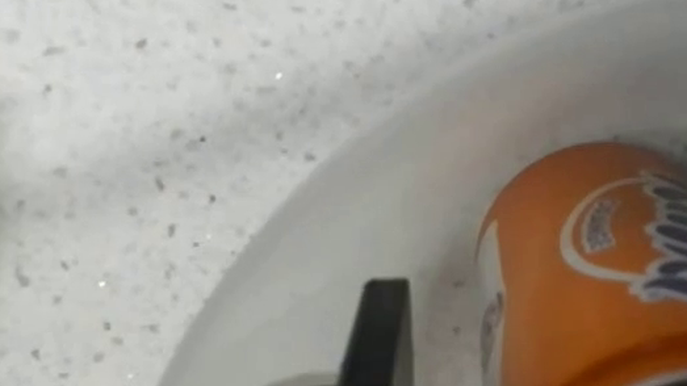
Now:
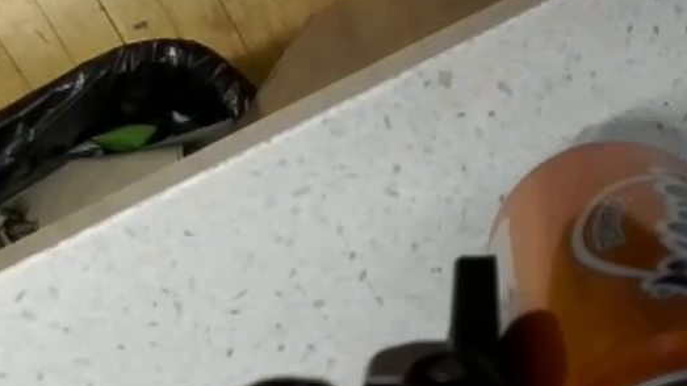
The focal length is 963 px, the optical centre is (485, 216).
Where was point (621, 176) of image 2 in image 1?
moved
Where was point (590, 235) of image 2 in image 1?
moved
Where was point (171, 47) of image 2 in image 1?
out of view
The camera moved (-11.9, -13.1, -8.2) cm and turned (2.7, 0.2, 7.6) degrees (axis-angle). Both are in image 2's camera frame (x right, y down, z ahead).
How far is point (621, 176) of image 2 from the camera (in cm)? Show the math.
Match in image 1: it moved, so can't triangulate
Depth ≈ 18.5 cm
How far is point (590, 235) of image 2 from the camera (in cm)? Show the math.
Match in image 1: it moved, so can't triangulate
Depth ≈ 16.4 cm
